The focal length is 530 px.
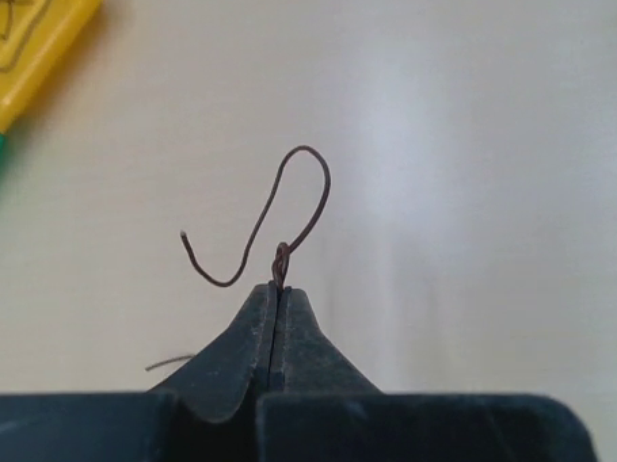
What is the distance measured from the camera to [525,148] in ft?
0.84

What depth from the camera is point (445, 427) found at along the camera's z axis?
3.3 centimetres

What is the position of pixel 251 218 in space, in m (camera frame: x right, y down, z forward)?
(-0.032, -0.007, 0.300)

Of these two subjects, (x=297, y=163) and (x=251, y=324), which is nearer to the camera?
(x=251, y=324)

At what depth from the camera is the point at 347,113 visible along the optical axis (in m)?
0.29

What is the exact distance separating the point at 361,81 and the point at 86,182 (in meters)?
0.19

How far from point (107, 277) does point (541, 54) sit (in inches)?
10.76

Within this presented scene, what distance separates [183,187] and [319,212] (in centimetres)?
8.9

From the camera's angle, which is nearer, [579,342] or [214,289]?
[579,342]

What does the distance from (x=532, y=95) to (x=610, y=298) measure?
0.10m

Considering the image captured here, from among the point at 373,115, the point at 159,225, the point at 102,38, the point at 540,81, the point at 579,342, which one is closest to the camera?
the point at 579,342

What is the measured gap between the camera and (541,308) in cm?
24.2

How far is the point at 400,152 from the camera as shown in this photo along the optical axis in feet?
0.91

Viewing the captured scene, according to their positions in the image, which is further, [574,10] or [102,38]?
[102,38]

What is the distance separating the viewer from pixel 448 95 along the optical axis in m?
0.27

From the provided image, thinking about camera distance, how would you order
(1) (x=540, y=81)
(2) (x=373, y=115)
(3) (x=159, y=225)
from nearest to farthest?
(1) (x=540, y=81) < (2) (x=373, y=115) < (3) (x=159, y=225)

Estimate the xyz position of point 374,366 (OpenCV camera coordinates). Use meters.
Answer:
(0.033, 0.067, 0.263)

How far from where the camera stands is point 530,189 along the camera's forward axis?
25.3 cm

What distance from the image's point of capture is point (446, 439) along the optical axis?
0.105ft

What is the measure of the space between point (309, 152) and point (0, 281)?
0.23 m

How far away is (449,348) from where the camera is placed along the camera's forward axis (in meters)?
0.25

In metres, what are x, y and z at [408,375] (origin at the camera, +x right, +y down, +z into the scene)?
(0.049, 0.070, 0.257)

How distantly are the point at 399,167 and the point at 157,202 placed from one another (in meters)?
0.15
